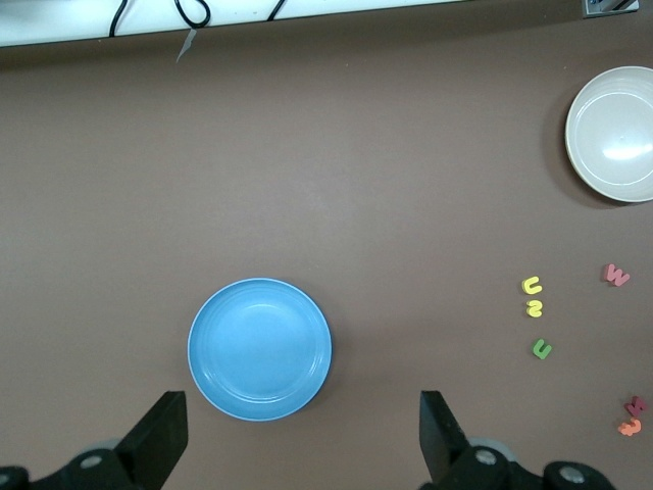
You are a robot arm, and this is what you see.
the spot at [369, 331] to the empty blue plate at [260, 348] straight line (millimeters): 158
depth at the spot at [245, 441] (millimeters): 565
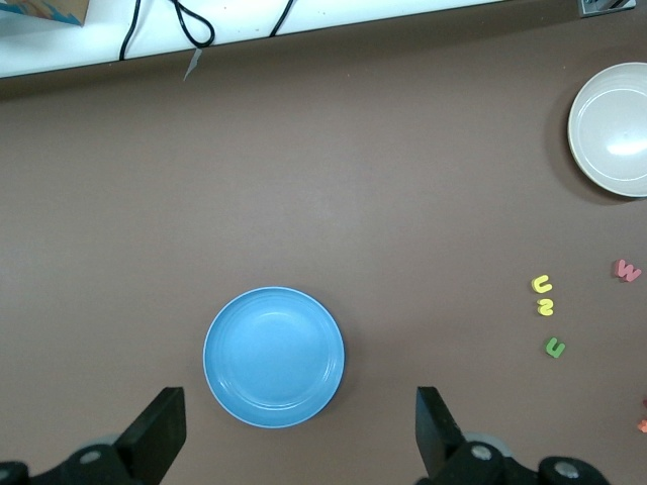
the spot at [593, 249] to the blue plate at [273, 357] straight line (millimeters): 500
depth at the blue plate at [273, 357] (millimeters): 566
